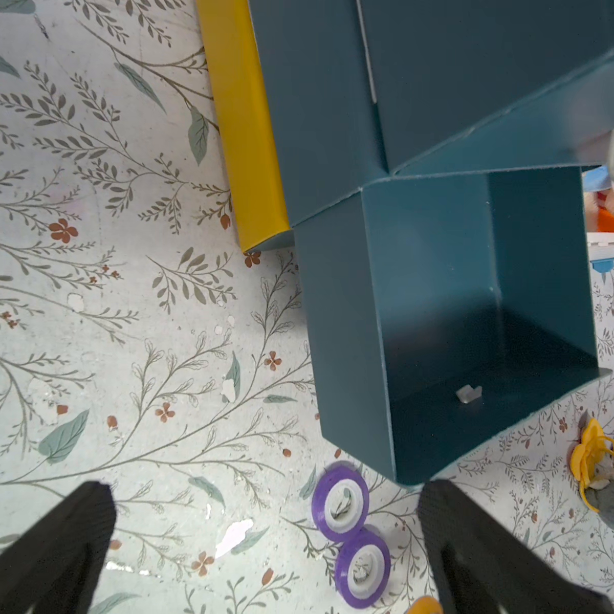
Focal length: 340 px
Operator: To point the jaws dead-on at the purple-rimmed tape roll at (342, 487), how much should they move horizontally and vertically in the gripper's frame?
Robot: right by 0.056 metres, down by 0.170 metres
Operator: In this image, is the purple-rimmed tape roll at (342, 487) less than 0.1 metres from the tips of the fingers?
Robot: no
